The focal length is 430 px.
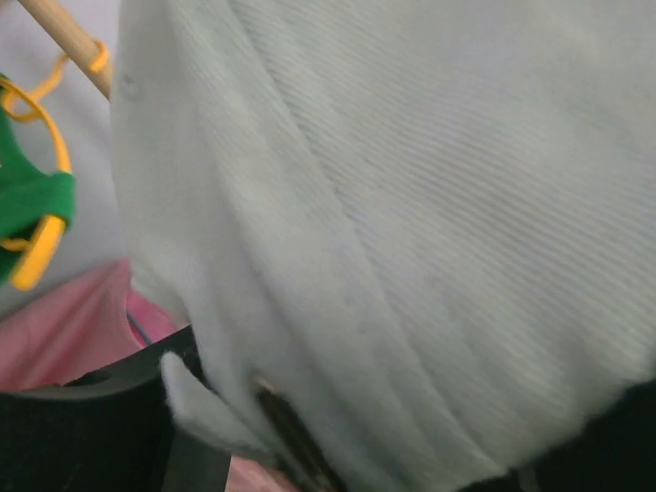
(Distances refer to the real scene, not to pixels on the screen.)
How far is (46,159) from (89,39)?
0.130m

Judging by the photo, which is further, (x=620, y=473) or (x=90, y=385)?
(x=90, y=385)

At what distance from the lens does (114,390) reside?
6.7 cm

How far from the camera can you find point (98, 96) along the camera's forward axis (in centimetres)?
52.3

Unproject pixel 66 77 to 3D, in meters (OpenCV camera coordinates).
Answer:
(-0.313, -0.202, 0.511)

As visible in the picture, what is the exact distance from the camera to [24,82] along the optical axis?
505 mm

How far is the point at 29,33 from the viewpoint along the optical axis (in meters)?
0.501

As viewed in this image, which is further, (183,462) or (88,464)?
(183,462)

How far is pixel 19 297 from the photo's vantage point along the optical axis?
1.753 ft

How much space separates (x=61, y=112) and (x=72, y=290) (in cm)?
21.8

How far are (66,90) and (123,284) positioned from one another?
0.797 ft

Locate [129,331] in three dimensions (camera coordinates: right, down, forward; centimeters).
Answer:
(-23.0, 9.9, 49.5)

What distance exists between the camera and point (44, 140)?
1.464 feet

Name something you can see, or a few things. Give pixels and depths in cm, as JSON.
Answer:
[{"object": "green T-shirt", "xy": [24, 209], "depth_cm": 31.4}, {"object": "wooden pole", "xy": [52, 23], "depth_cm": 40.9}]

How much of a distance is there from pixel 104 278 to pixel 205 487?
51.6 cm

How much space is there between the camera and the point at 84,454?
0.171 feet

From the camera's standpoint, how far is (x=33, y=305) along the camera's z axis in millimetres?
528

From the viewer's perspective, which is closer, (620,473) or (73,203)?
(620,473)
